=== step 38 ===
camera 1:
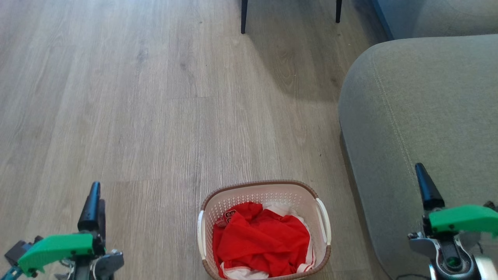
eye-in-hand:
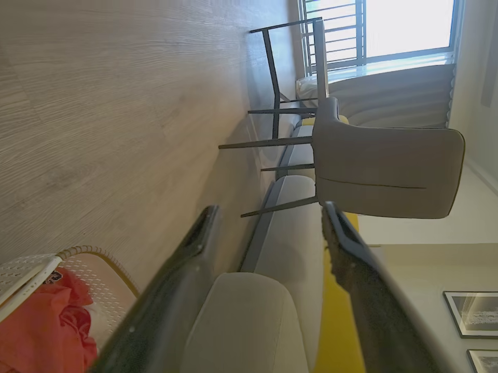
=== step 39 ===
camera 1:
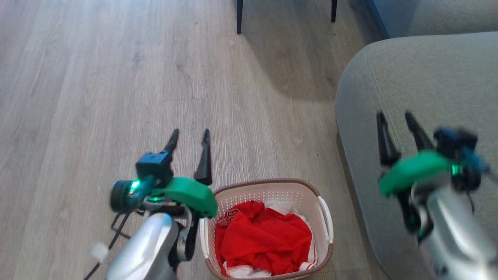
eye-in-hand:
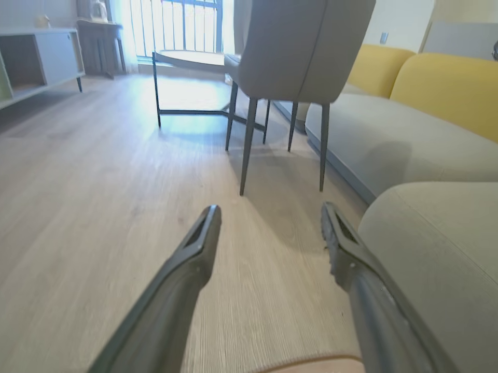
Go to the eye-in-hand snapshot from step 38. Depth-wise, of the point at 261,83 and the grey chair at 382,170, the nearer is the grey chair at 382,170.
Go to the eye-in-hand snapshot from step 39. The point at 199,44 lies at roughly 347 centimeters from the camera.
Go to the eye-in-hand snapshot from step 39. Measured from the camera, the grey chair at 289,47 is 80 centimeters away.
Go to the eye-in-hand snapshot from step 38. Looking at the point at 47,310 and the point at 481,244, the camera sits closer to the point at 47,310.
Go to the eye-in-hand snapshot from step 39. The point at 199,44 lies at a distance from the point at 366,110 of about 305 centimeters.
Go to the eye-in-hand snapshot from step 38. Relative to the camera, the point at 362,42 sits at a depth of 323 centimeters.
